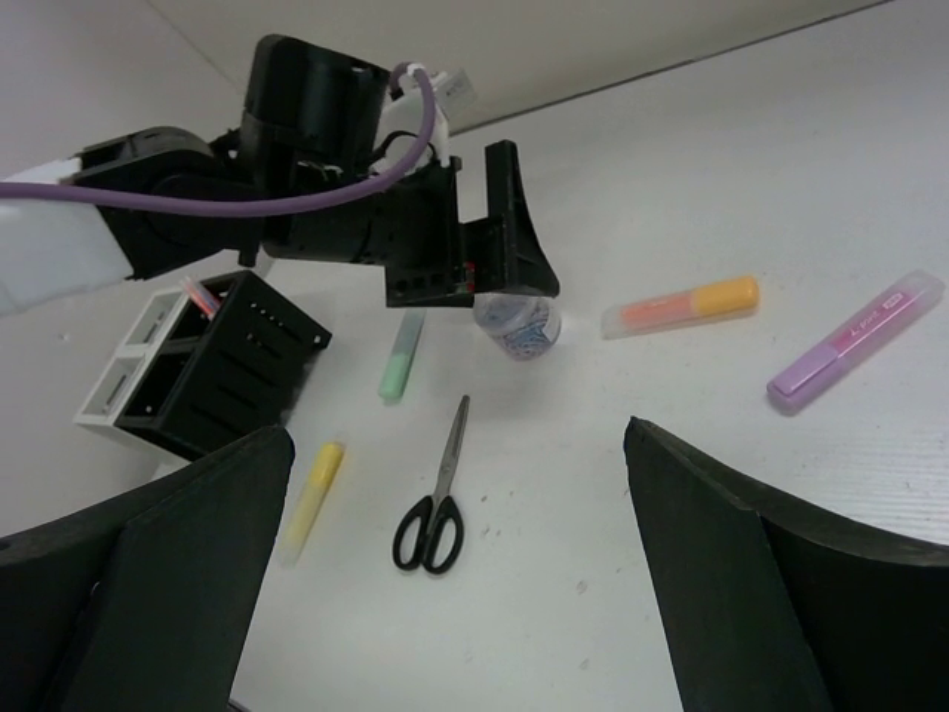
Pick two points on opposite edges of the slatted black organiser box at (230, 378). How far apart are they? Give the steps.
Physical span ≈ 14.7 cm
Edges: (166, 338), (283, 411)
Span in pixels = √((283 − 166)² + (411 − 338)²) = 138 px
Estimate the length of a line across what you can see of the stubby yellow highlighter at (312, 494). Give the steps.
Physical span ≈ 12.0 cm
Edges: (282, 563), (336, 443)
Span in pixels = √((336 − 282)² + (563 − 443)²) = 132 px
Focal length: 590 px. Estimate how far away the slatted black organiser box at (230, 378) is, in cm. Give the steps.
Distance from the camera = focal length × physical span ÷ span in pixels = 590 × 14.7 ÷ 138 = 62.8 cm
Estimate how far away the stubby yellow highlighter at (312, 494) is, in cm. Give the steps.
Distance from the camera = focal length × physical span ÷ span in pixels = 590 × 12.0 ÷ 132 = 53.6 cm
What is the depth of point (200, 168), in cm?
29.2
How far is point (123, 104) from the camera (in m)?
0.79
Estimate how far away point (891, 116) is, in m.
0.44
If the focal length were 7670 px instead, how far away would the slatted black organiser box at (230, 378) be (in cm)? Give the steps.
Distance from the camera = focal length × physical span ÷ span in pixels = 7670 × 14.7 ÷ 138 = 817.0 cm
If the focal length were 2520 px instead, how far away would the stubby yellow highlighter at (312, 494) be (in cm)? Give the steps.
Distance from the camera = focal length × physical span ÷ span in pixels = 2520 × 12.0 ÷ 132 = 229.1 cm
